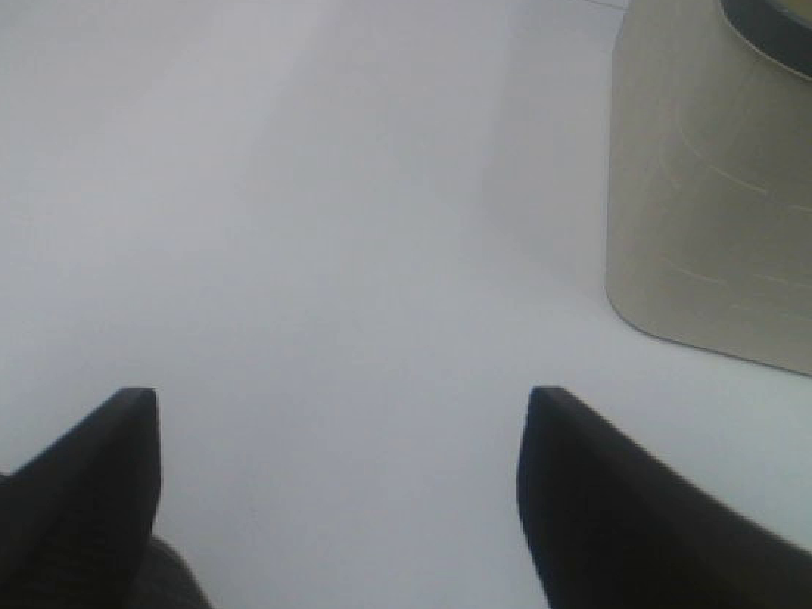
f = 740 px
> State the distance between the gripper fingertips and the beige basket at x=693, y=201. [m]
About 0.294 m.
